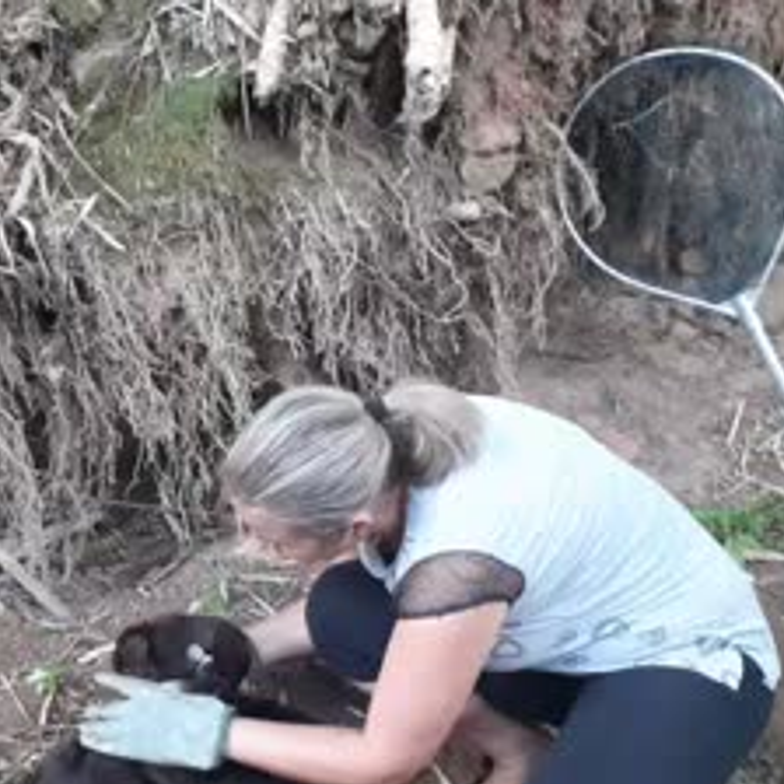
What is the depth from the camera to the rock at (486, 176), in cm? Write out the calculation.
Edge pixels: (460, 171), (515, 171)
Actual size parallel to the image plane ≈ 13.0 cm
Size in pixels = 515 - 460 = 55 px
Focal length ≈ 1510 px
Depth = focal length × actual size / size in pixels = 1510 × 13.0 / 55 = 356.9 cm
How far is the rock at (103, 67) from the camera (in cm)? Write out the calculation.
Edge pixels: (71, 75), (130, 48)
Actual size parallel to the image plane ≈ 14.2 cm
Size in pixels = √((130 - 71)² + (75 - 48)²) = 65 px
Depth = focal length × actual size / size in pixels = 1510 × 14.2 / 65 = 329.9 cm
